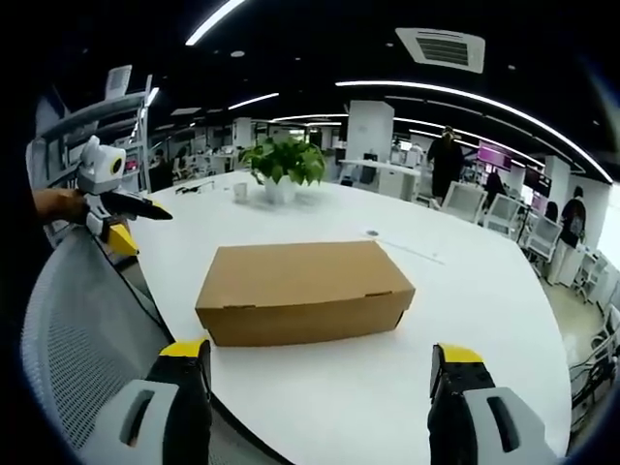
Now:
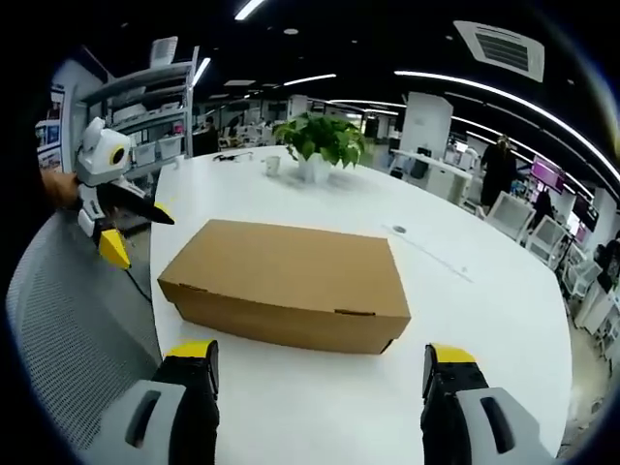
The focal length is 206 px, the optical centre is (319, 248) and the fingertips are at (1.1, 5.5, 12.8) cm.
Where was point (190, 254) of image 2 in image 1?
[215, 279]
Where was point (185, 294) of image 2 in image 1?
[225, 316]
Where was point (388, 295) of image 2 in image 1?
[393, 278]
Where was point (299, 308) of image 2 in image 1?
[332, 301]
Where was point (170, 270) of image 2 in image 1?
[204, 297]
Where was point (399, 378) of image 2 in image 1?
[414, 343]
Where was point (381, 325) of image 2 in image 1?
[393, 302]
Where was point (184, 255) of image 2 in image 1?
[210, 281]
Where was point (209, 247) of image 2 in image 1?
[229, 271]
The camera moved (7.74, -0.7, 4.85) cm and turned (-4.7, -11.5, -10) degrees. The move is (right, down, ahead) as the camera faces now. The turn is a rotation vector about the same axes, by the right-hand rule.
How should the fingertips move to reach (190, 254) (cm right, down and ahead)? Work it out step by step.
Match in image 1: (215, 279)
Lens distortion: too large to triangulate
Estimated depth ≈ 23.5 cm
Right of the camera ≈ -17.2 cm
Down from the camera ≈ 0.8 cm
Offset = (right, down, depth) - fingertips = (-17.2, 0.8, 23.5) - (1.1, 5.5, 12.8) = (-18.3, -4.7, 10.7) cm
Would closing now pinch that exact spot? no
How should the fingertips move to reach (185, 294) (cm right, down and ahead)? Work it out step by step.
Match in image 1: (225, 316)
Lens distortion: too large to triangulate
Estimated depth ≈ 19.9 cm
Right of the camera ≈ -15.6 cm
Down from the camera ≈ 5.3 cm
Offset = (right, down, depth) - fingertips = (-15.6, 5.3, 19.9) - (1.1, 5.5, 12.8) = (-16.7, -0.2, 7.1) cm
Would closing now pinch that exact spot? no
